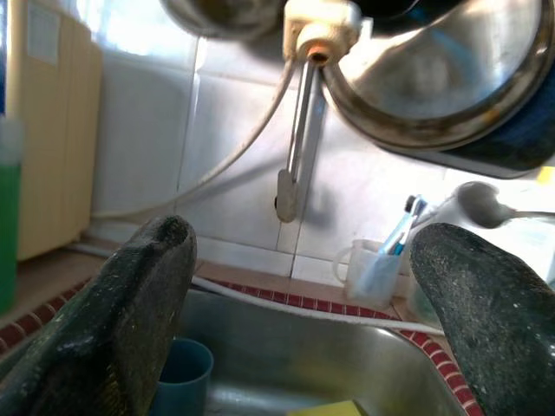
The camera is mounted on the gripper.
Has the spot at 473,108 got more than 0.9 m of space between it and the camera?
No.

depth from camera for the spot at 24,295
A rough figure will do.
0.35 m.

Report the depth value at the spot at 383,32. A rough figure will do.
0.42 m.

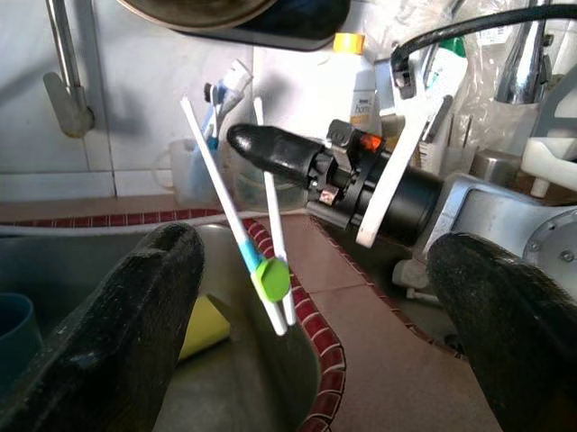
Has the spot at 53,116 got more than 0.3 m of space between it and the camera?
Yes.

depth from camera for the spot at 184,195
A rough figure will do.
0.48 m.

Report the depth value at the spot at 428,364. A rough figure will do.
0.27 m.

